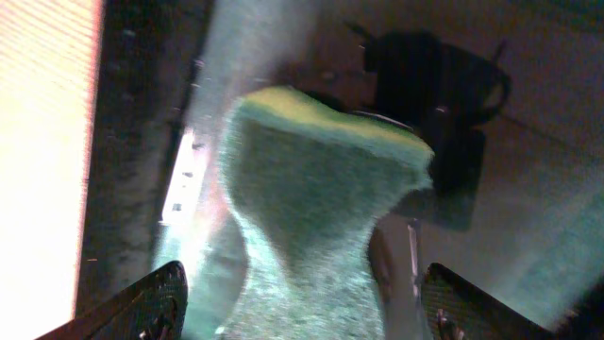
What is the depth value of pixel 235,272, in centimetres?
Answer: 15.4 centimetres
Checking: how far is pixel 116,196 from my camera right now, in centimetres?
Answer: 11.9 centimetres
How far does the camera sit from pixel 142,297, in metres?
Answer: 0.071 metres
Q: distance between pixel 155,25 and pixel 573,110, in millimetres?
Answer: 134 millimetres
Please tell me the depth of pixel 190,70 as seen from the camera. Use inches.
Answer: 4.6 inches
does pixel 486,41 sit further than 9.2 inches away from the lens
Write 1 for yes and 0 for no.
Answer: 0
